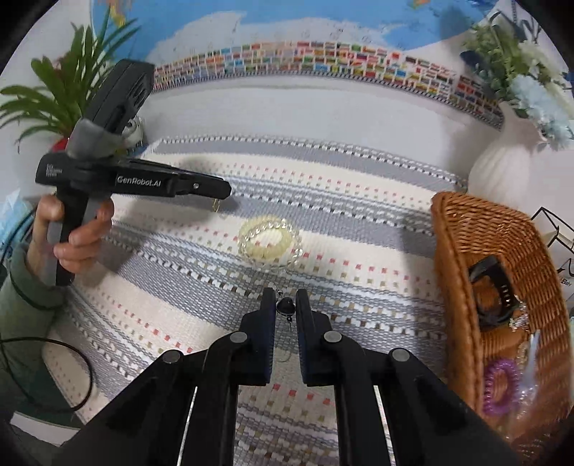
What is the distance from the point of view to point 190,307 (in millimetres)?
180

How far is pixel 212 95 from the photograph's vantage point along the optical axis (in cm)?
32.3

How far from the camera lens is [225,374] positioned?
60 mm

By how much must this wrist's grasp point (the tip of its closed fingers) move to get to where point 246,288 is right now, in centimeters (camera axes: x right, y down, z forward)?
(-3.6, 0.7, 6.2)

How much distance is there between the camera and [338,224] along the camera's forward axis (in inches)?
9.31

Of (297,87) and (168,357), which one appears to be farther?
(297,87)

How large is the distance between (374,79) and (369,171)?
5.52 inches

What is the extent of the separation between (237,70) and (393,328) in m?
0.41

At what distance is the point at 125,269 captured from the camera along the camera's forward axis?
8.18 inches

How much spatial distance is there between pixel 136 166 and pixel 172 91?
34.9 centimetres

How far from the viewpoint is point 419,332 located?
0.495ft

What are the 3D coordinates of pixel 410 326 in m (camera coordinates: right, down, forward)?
(0.106, 0.075, 0.156)

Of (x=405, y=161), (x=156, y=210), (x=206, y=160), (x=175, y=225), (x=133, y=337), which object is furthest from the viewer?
(x=206, y=160)

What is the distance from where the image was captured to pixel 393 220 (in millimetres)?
235

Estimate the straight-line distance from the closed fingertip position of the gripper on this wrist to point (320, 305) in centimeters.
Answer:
5.9

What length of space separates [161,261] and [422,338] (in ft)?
0.88

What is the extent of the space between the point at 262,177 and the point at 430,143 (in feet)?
0.88

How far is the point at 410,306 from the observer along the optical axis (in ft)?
0.55

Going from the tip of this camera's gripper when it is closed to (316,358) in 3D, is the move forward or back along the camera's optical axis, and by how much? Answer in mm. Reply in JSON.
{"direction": "back", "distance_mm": 56}

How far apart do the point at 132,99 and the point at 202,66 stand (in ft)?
0.84

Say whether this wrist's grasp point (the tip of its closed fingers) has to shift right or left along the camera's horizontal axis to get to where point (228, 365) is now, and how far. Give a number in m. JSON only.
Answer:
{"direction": "left", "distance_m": 0.021}

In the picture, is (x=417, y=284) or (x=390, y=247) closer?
(x=417, y=284)

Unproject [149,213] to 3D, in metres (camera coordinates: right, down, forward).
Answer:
(-0.192, -0.036, 0.267)

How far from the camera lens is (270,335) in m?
0.09

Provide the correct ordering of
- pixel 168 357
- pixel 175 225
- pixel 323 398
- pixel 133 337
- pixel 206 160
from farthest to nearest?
pixel 206 160 → pixel 175 225 → pixel 133 337 → pixel 323 398 → pixel 168 357

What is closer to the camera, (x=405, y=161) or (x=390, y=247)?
(x=390, y=247)

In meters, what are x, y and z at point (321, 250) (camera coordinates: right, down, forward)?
(0.035, 0.011, 0.214)
